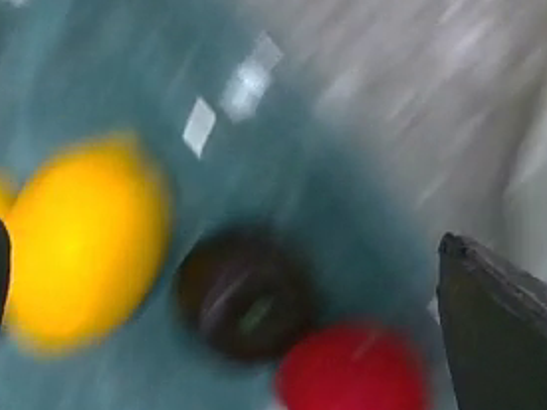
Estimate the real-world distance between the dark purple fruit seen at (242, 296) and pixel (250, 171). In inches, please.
3.1 in

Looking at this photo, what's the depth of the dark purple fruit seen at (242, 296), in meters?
0.318 m

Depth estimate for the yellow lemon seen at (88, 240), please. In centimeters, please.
30.6 cm

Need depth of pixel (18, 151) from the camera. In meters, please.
0.362 m

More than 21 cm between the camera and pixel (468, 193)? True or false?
True

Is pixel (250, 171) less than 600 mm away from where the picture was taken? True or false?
True

